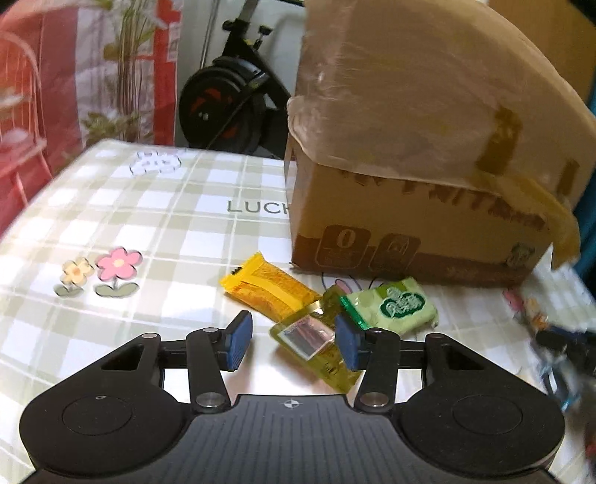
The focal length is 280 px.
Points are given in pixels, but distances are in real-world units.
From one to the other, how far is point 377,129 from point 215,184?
0.709 feet

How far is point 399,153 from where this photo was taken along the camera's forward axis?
14.4cm

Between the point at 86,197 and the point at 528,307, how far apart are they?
1.738 feet

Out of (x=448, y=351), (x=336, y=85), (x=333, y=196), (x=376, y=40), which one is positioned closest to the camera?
(x=448, y=351)

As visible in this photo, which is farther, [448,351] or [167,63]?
[167,63]

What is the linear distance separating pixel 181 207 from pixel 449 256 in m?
0.255

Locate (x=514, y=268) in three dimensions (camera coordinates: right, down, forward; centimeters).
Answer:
(23.7, 1.7, 23.3)

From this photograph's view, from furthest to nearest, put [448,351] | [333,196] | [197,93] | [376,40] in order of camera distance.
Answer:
[197,93] > [333,196] > [376,40] > [448,351]

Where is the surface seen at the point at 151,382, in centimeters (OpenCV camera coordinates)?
(-4.0, 3.6, 6.3)

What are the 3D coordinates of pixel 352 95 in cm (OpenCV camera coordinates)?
(2.8, -8.1, 12.5)

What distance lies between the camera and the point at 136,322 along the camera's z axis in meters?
0.161

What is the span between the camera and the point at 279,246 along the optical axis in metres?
0.242

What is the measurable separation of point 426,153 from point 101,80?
0.853m

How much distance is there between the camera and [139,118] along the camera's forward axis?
0.738 metres

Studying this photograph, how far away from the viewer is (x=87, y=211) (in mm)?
228

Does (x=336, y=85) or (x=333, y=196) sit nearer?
(x=336, y=85)

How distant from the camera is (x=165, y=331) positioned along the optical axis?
162mm

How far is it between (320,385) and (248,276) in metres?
0.091

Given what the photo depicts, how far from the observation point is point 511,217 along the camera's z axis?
0.608 ft

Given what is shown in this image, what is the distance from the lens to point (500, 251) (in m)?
0.213

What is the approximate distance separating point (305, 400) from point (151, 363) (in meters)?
0.047

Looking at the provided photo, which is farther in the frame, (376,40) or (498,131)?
(498,131)

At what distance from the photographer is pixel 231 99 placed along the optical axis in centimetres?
101.1
